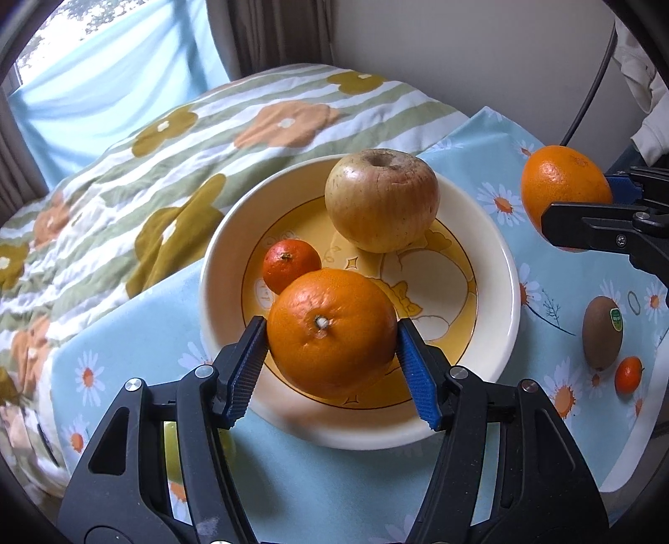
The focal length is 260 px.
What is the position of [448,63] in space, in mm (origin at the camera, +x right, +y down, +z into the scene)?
(410, -679, 655)

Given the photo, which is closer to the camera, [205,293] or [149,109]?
[205,293]

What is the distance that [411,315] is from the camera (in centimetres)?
15.6

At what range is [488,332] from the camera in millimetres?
131

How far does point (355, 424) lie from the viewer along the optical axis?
0.358ft

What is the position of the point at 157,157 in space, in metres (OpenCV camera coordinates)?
(-0.514, -0.287, 0.589)

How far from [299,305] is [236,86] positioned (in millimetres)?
1018

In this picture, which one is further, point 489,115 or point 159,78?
point 159,78

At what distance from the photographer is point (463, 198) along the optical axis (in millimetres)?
173

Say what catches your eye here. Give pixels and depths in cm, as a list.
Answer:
- bowl (494, 334): 12.6 cm

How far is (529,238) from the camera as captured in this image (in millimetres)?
192

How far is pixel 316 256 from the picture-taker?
155 mm

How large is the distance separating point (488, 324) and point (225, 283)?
16.9 centimetres

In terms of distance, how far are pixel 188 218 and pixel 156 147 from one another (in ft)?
1.430

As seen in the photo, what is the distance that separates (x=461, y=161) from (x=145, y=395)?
318 mm

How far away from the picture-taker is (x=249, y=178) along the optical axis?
1.580 feet

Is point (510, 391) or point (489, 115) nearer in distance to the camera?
point (510, 391)

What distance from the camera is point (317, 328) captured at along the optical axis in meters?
0.092
